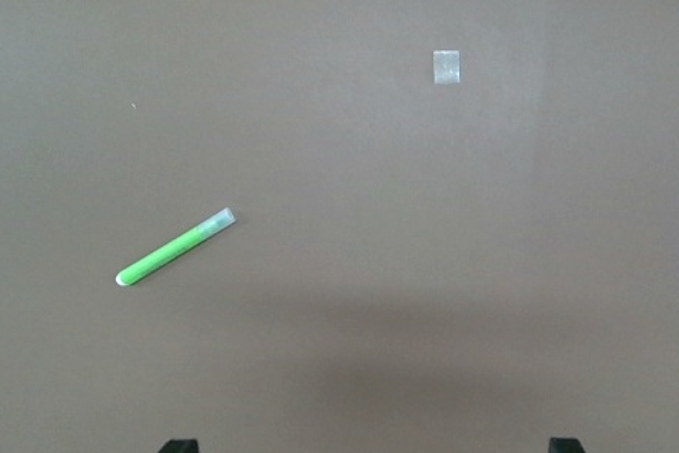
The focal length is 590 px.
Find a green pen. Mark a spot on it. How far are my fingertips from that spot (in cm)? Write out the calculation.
Where the fingertips would meet: pixel (375, 451), depth ≈ 16.4 cm
Green pen: pixel (222, 220), depth ≈ 57.5 cm
Forward = object depth - fingertip depth = 57.5 - 16.4 = 41.1 cm
Right of the fingertips ≈ -17.5 cm
Down from the fingertips ≈ -6.9 cm
Total distance = √(forward² + right² + down²) = √(41.1² + (-17.5)² + (-6.9)²) = 45.2 cm
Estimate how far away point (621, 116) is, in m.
0.552
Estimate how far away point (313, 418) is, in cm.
59.3
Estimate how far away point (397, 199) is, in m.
0.569
